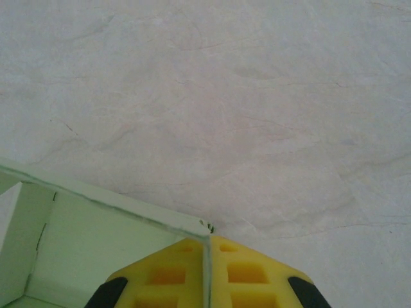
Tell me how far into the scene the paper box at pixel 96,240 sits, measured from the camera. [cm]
Approximately 22.4 centimeters.
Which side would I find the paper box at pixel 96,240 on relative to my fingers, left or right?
Left, judging by the image.
